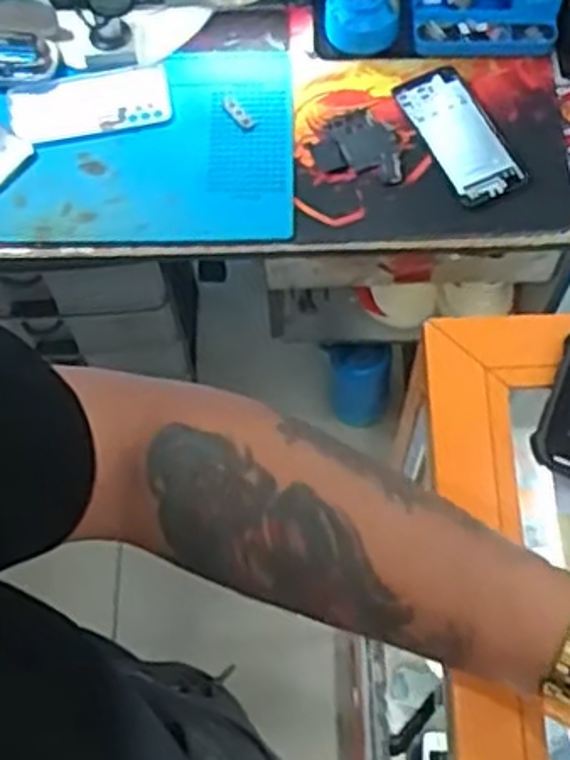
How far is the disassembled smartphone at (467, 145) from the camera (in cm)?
98.0
